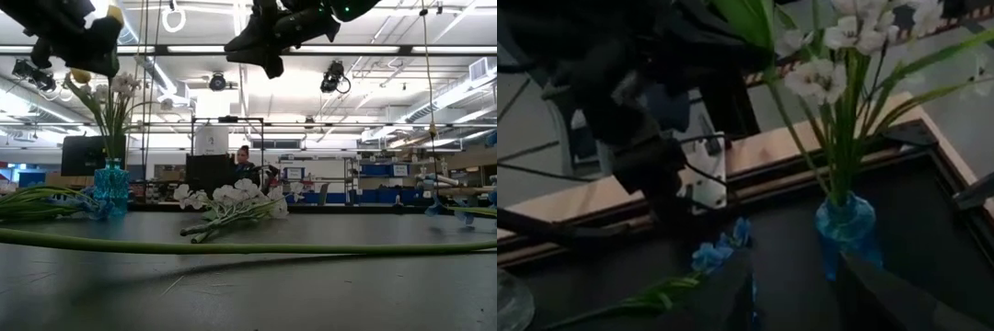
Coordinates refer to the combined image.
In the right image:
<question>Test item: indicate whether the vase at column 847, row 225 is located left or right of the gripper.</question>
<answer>From what I can see, right.</answer>
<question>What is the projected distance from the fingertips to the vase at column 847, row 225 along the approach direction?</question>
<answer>Roughly 27.1 cm.</answer>
